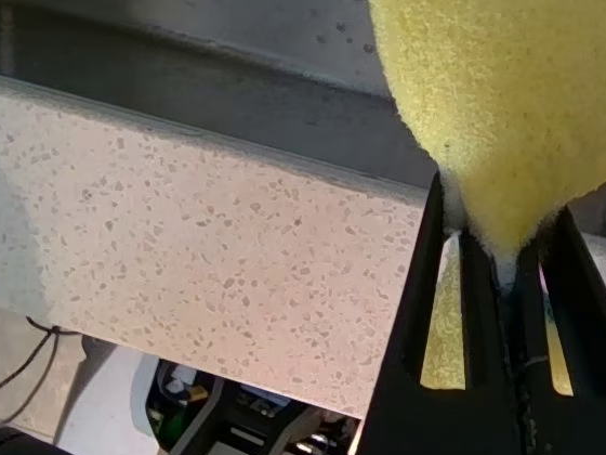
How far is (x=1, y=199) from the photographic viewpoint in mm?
341

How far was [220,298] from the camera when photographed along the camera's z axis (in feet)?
1.041

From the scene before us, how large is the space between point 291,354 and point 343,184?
0.080 metres

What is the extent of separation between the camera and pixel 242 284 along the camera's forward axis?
31.2cm

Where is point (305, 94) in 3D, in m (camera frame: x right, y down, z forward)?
(0.003, -0.083, 0.444)

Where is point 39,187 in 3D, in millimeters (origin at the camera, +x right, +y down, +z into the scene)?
(-115, -18, 333)

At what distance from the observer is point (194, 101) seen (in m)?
0.361

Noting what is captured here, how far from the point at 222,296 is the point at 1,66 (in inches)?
5.94

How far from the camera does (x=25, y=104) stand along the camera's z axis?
326mm

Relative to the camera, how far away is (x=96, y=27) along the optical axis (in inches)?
20.68

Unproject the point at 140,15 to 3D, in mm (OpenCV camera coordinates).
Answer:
(-114, -151, 521)

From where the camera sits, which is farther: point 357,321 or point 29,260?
point 29,260

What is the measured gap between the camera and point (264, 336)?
0.314m

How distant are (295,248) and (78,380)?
991mm

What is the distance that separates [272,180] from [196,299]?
0.066 metres

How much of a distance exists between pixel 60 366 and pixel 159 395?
1.528 feet

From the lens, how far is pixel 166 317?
0.328 meters

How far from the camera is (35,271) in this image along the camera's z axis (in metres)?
0.344

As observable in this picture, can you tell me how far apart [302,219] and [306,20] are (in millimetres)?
229
